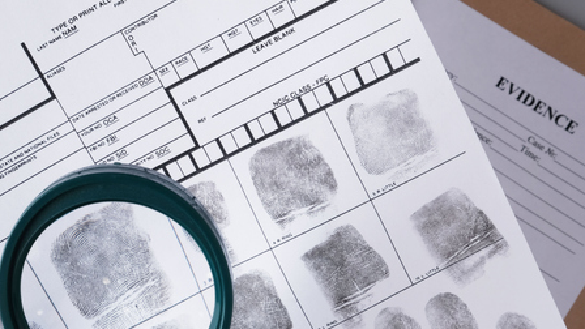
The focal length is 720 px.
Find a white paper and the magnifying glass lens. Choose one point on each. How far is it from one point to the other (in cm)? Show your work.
White paper: pixel (547, 139), depth: about 31.1 cm
Magnifying glass lens: pixel (118, 293), depth: about 23.6 cm
Offset across the image: about 17.8 cm
Depth offset = 31.1 - 23.6 = 7.5 cm
Distance = sqrt(offset across the image^2 + depth offset^2) = sqrt(17.8^2 + 7.5^2) = 19.3 cm
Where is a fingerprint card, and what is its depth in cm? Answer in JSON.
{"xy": [448, 226], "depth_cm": 26.0}
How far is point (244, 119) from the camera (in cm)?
25.2
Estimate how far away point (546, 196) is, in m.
0.314
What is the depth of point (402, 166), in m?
0.257
